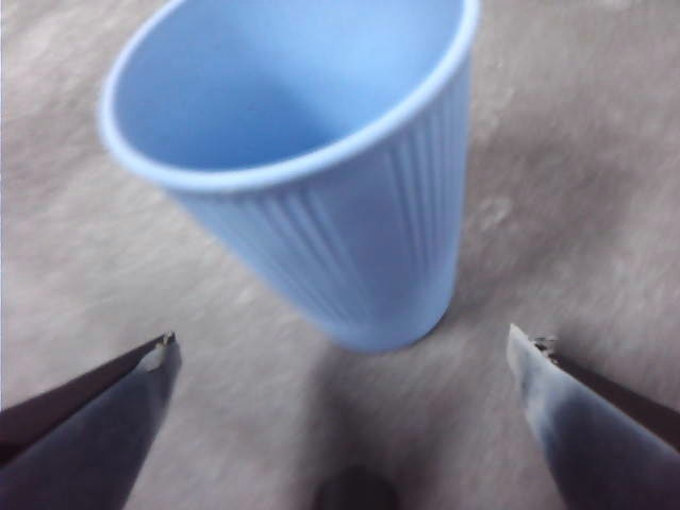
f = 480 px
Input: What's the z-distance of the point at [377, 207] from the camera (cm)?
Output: Roughly 9 cm from the viewpoint.
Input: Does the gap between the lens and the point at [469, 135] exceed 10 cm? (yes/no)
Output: Yes
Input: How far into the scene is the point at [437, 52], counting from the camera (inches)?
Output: Somewhere near 4 in.
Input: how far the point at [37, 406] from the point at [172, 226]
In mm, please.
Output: Roughly 159 mm.
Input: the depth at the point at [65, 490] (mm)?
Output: 86 mm from the camera.
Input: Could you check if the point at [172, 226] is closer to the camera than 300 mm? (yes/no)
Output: Yes
